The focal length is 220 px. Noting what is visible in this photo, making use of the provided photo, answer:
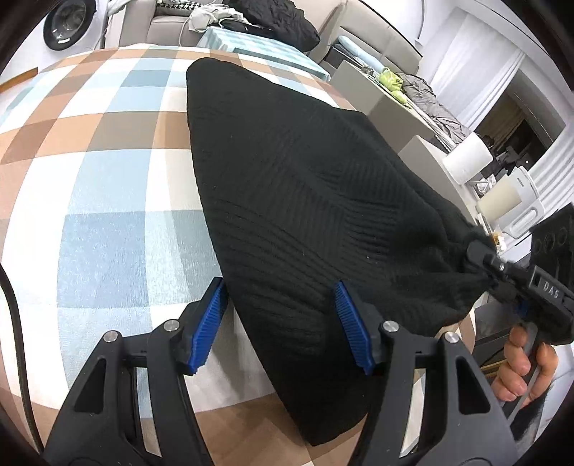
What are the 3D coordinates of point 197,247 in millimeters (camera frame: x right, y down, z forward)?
(-62, 14, 150)

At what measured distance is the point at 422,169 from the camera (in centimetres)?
47.6

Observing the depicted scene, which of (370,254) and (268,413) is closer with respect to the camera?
(268,413)

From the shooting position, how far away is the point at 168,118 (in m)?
0.20

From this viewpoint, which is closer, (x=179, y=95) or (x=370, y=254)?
(x=370, y=254)

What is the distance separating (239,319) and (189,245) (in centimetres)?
6.3

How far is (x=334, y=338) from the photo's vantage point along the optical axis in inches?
4.39

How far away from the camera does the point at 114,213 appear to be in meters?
0.13

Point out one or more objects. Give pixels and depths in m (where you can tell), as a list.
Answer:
- black knit garment [287, 179]
- checked cloth [108, 179]: 0.139 m

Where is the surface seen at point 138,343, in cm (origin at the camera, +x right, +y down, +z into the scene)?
(-5.6, 4.5, 6.2)

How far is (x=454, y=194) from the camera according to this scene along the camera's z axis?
1.320 feet

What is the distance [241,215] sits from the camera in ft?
0.44

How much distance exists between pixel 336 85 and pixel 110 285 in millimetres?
1282

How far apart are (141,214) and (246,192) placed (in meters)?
0.08

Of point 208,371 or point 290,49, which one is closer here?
point 208,371

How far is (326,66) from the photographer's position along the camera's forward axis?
228.8 centimetres

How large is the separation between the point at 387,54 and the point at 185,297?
4.03 metres

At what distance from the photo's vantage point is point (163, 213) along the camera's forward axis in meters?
0.15
